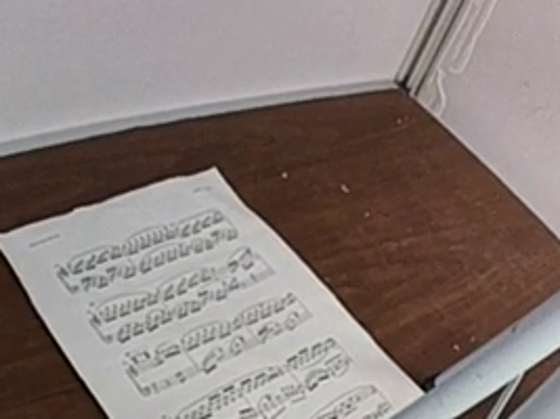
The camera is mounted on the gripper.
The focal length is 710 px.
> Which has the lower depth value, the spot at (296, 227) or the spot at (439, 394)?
The spot at (439, 394)
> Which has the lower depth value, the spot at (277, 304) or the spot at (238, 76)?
The spot at (277, 304)
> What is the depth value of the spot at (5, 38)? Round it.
Around 51 centimetres
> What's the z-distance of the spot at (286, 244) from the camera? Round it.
Around 58 centimetres
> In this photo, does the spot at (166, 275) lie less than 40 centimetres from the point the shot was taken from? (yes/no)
No
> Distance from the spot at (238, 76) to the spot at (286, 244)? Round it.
Around 21 centimetres
